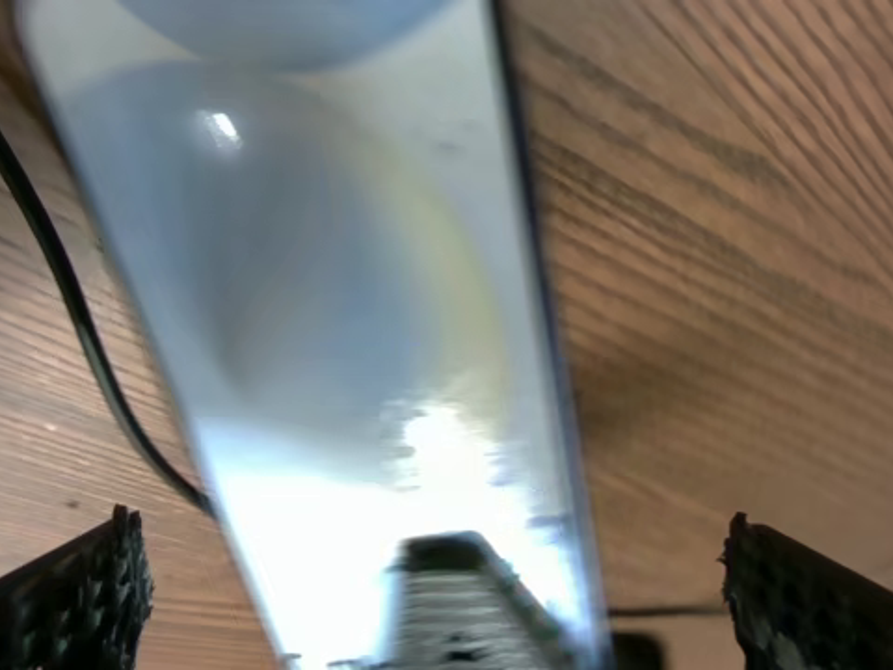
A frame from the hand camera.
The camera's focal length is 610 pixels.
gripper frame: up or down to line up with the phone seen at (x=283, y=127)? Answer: Up.
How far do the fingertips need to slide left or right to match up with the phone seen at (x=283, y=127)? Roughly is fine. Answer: Left by 4 centimeters.
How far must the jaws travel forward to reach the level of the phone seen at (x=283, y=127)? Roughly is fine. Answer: 8 centimeters.
